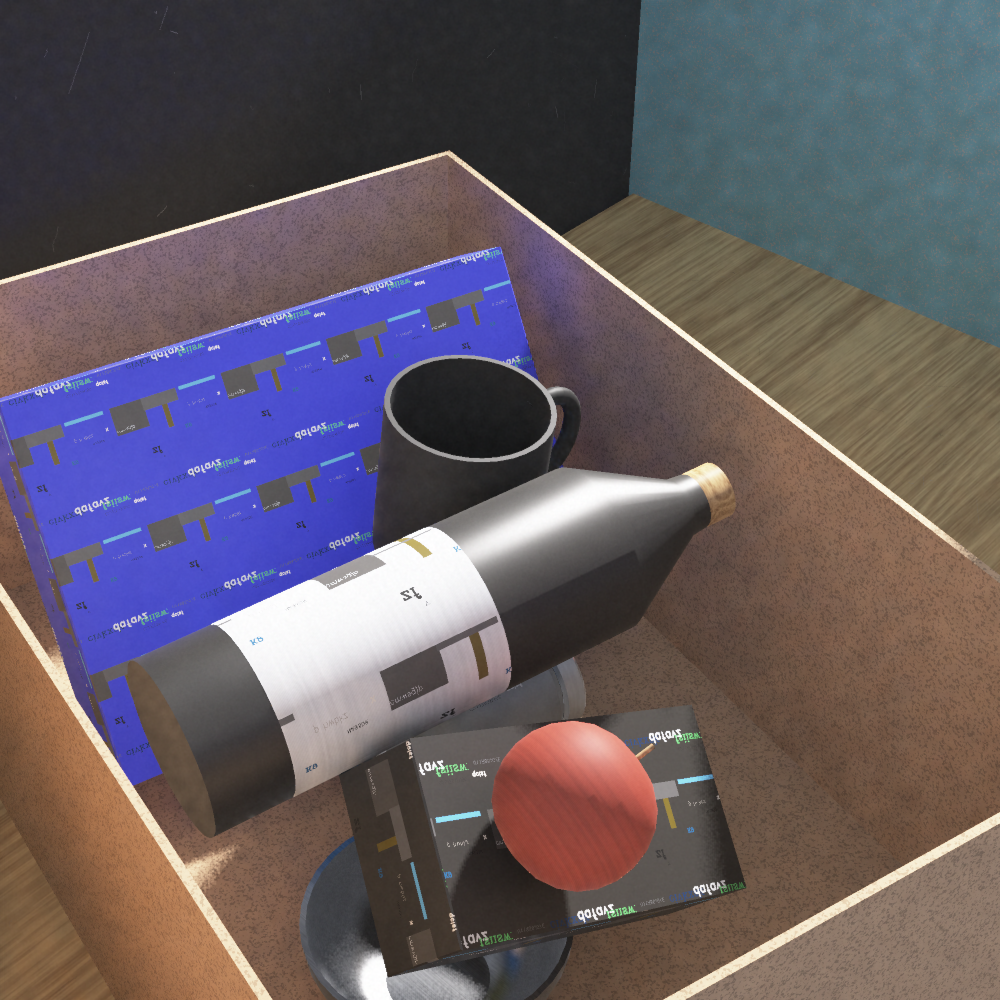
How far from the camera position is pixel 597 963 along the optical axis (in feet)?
3.099

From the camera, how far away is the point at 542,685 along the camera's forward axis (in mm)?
1028

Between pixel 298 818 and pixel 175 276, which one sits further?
pixel 175 276

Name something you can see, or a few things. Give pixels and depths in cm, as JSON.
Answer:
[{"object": "mug", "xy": [463, 425], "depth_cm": 101.5}, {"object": "box", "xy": [469, 869], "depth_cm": 79.9}]

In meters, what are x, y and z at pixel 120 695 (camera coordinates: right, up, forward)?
(-0.200, -0.103, 0.966)

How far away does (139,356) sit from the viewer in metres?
1.001

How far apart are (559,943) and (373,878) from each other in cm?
13.2

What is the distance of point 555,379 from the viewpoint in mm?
1148

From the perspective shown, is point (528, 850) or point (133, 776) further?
point (133, 776)

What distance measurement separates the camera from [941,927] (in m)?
0.760

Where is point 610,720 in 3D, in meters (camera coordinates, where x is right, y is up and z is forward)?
(0.053, -0.106, 0.886)

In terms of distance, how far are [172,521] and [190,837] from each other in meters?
0.176

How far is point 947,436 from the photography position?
131.3 cm

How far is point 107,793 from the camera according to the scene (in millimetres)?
772

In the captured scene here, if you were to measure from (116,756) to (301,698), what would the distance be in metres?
0.201

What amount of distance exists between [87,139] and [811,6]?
574 mm

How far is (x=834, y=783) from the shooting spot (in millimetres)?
1029

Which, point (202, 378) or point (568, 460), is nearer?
point (202, 378)
